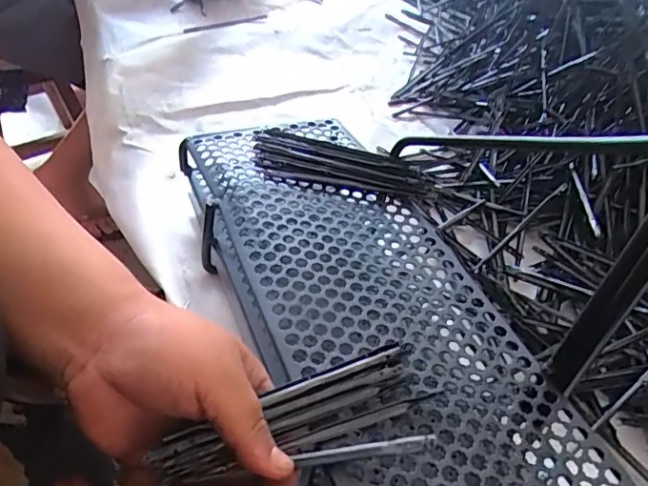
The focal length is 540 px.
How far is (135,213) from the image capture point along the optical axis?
19.35 inches

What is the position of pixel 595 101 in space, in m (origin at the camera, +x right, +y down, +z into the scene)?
(0.265, -0.138, 0.525)

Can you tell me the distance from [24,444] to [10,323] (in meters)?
0.061

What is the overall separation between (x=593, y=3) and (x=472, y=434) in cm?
61.5

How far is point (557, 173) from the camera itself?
535mm

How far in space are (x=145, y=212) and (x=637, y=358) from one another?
0.424 metres

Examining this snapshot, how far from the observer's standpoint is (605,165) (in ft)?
1.572

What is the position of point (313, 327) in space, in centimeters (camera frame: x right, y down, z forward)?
(-0.6, 5.1, 32.3)

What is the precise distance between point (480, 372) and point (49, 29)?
3.303ft

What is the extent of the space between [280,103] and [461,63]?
252 millimetres

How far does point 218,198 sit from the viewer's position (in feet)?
1.342

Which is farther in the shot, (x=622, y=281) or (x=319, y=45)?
(x=319, y=45)

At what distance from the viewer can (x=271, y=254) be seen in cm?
36.1

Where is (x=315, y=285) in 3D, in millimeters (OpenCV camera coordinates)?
(-5, 27, 345)

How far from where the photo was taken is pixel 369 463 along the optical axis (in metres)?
0.264

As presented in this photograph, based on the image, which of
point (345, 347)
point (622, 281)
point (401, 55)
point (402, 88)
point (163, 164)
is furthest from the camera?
point (401, 55)

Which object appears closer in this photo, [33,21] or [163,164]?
[163,164]

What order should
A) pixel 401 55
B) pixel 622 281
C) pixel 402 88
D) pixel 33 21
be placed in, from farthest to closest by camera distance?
pixel 33 21, pixel 401 55, pixel 402 88, pixel 622 281

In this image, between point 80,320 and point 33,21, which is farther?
point 33,21

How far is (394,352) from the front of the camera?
297 millimetres

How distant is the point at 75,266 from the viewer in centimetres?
28.7

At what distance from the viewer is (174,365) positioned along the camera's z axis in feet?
0.810

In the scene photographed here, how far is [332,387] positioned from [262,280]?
94mm
